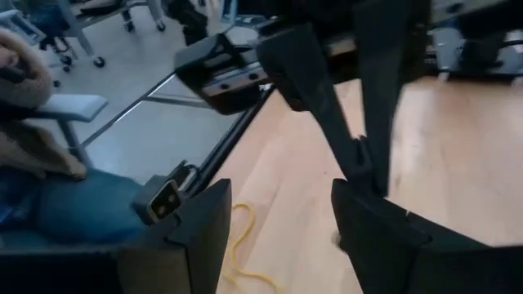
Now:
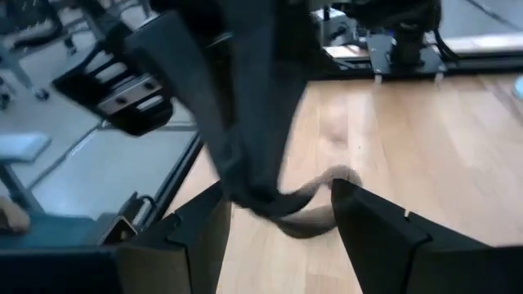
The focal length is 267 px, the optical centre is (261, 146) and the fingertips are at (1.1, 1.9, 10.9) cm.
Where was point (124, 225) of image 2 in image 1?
[171, 190]
